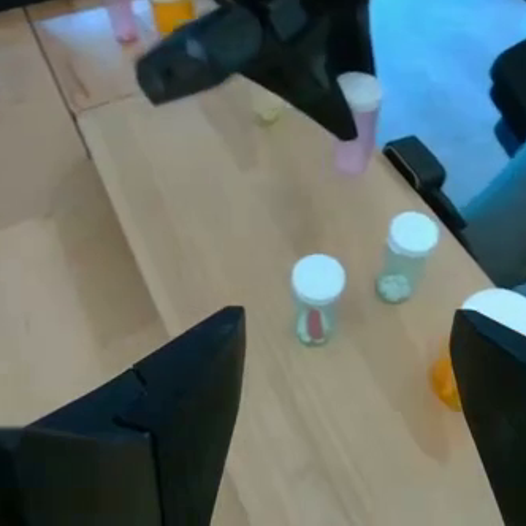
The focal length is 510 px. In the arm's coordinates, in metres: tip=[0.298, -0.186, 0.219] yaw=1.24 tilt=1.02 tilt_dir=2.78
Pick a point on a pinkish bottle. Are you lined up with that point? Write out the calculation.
Pinkish bottle: pixel (360, 87)
Spot straight below the gripper: (308, 513)
Offset right in the picture ≈ 0.024 m
Offset up in the picture ≈ 0.188 m
Picture right, in the arm's axes = (cos(yaw), sin(yaw)) = (cos(1.24), sin(1.24)) = (0.325, 0.946)
Picture up, in the arm's axes = (-sin(yaw), cos(yaw)) = (-0.946, 0.325)
Move = offset right * picture right + offset up * picture up = 0.024 * (0.325, 0.946) + 0.188 * (-0.946, 0.325) = (-0.170, 0.084) m
Target = tip + move = (0.298, -0.186) + (-0.170, 0.084) = (0.128, -0.102) m
Distance to move = sqrt((-0.170)^2 + 0.084^2) = 0.190 m
Lined up (within 0.02 m)? 0.190 >= 0.02, so no
